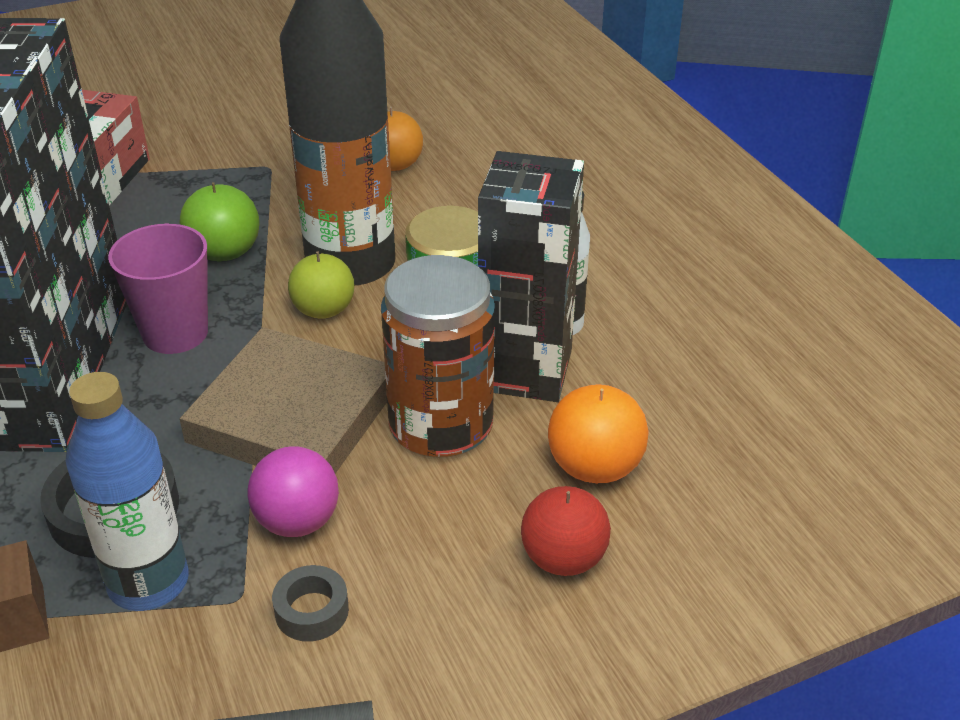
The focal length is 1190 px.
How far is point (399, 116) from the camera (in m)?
1.259
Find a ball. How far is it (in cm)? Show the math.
Pixel: (293, 491)
Endpoints: (261, 524), (324, 460)
Size in the image = √((324 - 261)² + (524 - 460)²) = 90 px
True size ≈ 6.4 cm
Depth = focal length × true size / size in the image = 1190 × 6.4 / 90 = 84.6 cm
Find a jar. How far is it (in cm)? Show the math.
Pixel: (439, 354)
Endpoints: (438, 255), (438, 456)
Size in the image = 456 - 255 = 201 px
True size ≈ 16.0 cm
Depth = focal length × true size / size in the image = 1190 × 16.0 / 201 = 94.7 cm
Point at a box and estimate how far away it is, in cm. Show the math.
Pixel: (531, 268)
Endpoints: (516, 395), (532, 155)
Size in the image = √((532 - 516)² + (395 - 155)²) = 241 px
True size ≈ 20.5 cm
Depth = focal length × true size / size in the image = 1190 × 20.5 / 241 = 101.2 cm
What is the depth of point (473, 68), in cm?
147.0
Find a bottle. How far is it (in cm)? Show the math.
Pixel: (124, 497)
Endpoints: (78, 501), (166, 479)
Size in the image = √((166 - 78)² + (501 - 479)²) = 91 px
True size ≈ 5.7 cm
Depth = focal length × true size / size in the image = 1190 × 5.7 / 91 = 74.5 cm
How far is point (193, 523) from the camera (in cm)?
90.3
